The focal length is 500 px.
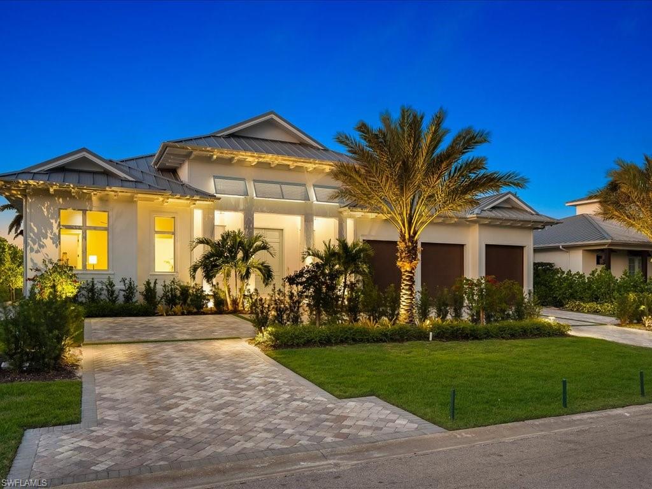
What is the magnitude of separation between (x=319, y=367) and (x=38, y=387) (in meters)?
4.68

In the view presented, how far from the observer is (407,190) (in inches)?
545

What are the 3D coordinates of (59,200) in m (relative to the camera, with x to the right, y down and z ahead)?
(-9.08, -1.49, 16.88)

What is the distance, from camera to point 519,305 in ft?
51.6

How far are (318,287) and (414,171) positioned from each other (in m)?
4.11

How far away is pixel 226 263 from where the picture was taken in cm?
1722

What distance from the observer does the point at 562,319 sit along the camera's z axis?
19.4 m

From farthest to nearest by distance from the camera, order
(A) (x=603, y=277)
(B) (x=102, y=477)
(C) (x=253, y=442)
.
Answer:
(A) (x=603, y=277) → (C) (x=253, y=442) → (B) (x=102, y=477)

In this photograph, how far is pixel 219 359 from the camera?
33.3 ft

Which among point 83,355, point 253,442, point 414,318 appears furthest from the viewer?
point 414,318

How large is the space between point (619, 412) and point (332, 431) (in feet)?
13.8

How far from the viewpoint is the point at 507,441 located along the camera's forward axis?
19.0ft

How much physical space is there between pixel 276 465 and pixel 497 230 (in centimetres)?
2204

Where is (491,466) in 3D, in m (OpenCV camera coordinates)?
(1.68, 2.24, 5.01)

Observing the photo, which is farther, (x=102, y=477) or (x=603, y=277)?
(x=603, y=277)

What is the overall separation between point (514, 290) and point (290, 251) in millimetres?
10015

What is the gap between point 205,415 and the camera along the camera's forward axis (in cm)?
657

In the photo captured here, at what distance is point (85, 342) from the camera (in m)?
11.6

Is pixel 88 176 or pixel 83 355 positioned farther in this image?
pixel 88 176

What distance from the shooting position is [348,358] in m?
10.3

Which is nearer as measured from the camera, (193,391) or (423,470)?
(423,470)

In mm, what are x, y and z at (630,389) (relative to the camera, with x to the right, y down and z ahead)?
(5066, 2419, 8234)

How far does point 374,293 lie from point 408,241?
5.91 feet
